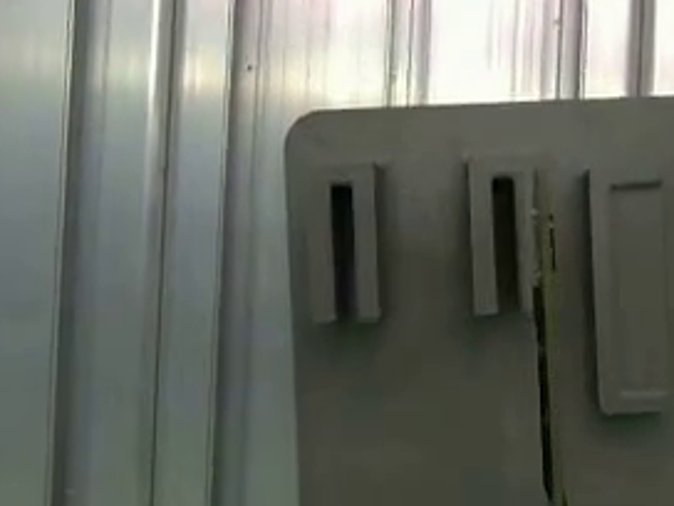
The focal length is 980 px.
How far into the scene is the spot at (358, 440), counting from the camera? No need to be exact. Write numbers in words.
twenty-five centimetres
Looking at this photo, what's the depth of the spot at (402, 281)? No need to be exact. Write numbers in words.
twenty-four centimetres
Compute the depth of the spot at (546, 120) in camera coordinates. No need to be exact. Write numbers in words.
twenty-four centimetres
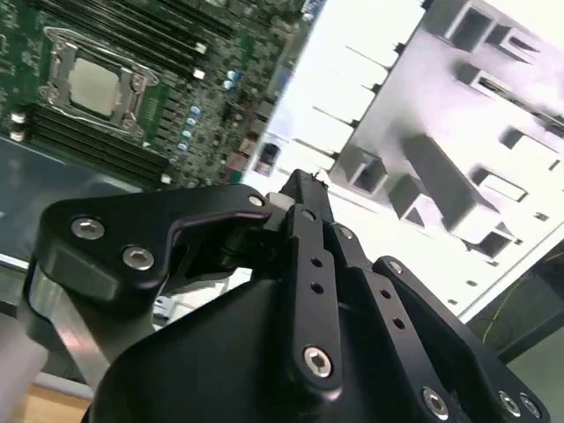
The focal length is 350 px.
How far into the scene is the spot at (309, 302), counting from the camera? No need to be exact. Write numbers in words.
eight centimetres
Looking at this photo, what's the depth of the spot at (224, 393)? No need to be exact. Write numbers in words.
six centimetres
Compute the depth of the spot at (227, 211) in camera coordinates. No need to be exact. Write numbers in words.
ten centimetres
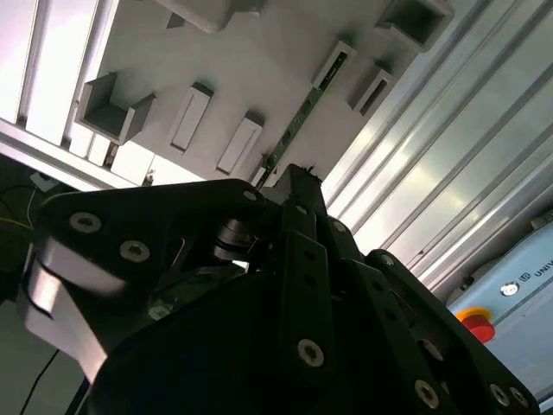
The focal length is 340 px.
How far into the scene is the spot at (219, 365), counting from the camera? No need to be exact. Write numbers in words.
six centimetres
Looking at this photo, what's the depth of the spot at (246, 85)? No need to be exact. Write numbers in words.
twenty-seven centimetres
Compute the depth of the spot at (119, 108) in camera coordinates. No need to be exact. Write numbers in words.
twenty-eight centimetres
